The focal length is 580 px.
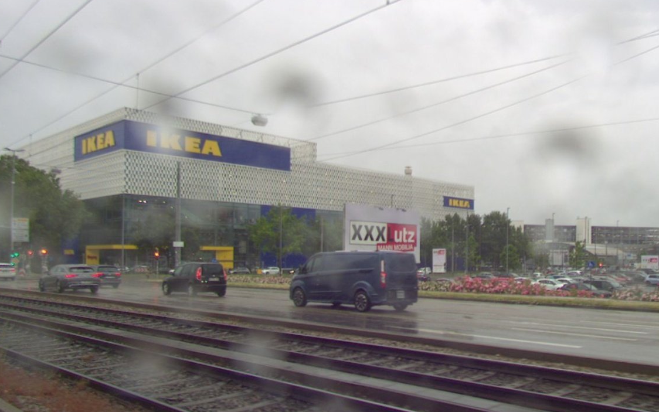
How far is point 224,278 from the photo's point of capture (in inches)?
1083

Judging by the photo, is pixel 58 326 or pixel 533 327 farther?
pixel 58 326

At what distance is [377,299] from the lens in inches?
712

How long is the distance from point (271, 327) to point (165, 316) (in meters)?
5.21

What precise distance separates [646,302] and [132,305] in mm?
21652

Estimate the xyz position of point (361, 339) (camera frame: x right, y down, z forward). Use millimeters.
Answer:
(655, 2610, 11685)

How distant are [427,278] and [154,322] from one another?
808 cm

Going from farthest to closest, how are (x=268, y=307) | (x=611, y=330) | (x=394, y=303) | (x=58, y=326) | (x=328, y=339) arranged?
(x=268, y=307) > (x=394, y=303) > (x=58, y=326) > (x=611, y=330) > (x=328, y=339)

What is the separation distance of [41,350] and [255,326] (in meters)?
5.01

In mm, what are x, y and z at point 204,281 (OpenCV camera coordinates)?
(-5473, 3296, 26706)

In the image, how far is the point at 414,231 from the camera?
155 feet

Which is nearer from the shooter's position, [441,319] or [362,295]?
[441,319]

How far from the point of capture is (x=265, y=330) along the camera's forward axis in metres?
12.8

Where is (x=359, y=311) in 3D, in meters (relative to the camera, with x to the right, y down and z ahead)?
(1.00, 3.36, 18.98)

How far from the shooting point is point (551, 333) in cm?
1256

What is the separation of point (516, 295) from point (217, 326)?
69.2 feet

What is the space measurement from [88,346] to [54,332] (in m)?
2.30

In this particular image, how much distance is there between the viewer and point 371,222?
4415cm

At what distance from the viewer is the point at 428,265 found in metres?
18.7

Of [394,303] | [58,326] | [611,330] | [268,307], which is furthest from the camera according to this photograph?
[268,307]

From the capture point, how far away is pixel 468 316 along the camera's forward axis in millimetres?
17439

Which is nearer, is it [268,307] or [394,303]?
[394,303]

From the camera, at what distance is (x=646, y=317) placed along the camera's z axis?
695 inches
